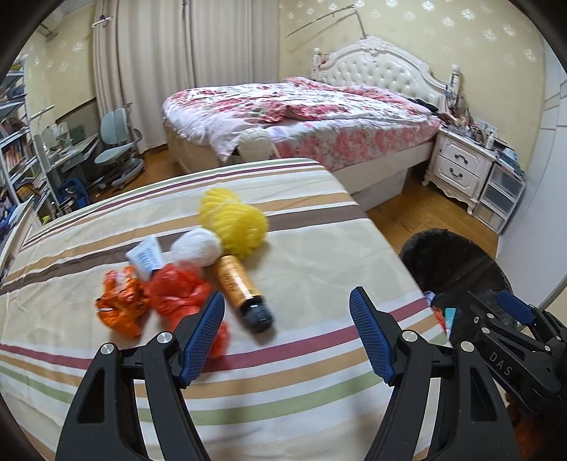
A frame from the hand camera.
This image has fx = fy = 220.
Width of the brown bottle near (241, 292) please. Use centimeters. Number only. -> 2.3
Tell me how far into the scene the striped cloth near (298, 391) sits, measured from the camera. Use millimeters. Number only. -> 122
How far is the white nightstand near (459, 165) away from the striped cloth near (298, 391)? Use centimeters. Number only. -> 187.0
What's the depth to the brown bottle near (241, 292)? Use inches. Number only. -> 6.3
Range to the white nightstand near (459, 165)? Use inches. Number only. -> 48.3
